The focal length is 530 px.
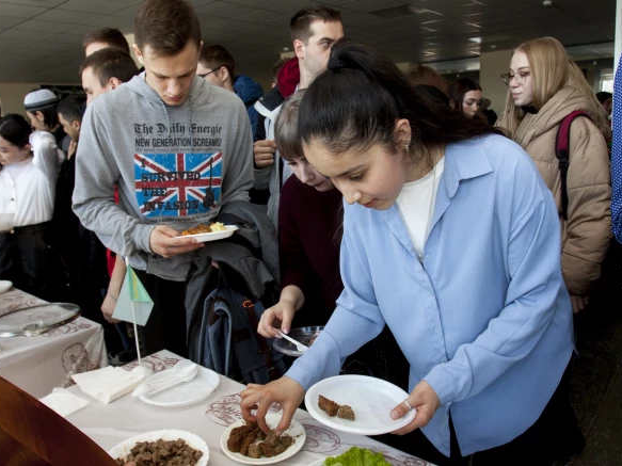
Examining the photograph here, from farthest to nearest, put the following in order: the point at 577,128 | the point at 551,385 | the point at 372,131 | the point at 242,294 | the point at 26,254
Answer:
the point at 26,254 > the point at 577,128 > the point at 242,294 > the point at 551,385 > the point at 372,131

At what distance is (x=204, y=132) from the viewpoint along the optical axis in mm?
1899

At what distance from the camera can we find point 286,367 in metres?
1.73

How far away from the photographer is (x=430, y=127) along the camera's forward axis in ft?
3.71

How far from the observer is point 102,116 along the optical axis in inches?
68.6

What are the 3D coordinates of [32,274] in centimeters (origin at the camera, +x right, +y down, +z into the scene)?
(-166, 25, 313)

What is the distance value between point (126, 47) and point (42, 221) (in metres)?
1.16

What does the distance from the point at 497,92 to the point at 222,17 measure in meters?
8.14

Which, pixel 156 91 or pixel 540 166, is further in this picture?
pixel 540 166

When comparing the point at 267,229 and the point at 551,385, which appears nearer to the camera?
the point at 551,385

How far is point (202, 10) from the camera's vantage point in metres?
7.77

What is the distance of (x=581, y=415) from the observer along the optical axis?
255 cm

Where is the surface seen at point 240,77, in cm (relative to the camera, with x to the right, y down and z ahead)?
(-44, -97, 328)

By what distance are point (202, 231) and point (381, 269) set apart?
74 cm

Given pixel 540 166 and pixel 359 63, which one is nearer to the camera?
pixel 359 63

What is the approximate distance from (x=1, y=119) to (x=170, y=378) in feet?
8.81

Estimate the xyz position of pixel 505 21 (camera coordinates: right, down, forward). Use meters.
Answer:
(3.50, -3.81, 9.57)

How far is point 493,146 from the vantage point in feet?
3.66

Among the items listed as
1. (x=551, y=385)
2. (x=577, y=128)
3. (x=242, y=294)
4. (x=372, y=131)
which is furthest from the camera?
(x=577, y=128)

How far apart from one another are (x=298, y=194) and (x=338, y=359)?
0.69 meters

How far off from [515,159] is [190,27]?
1152 mm

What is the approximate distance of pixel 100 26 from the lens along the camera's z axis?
27.2ft

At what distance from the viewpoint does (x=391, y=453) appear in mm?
1043
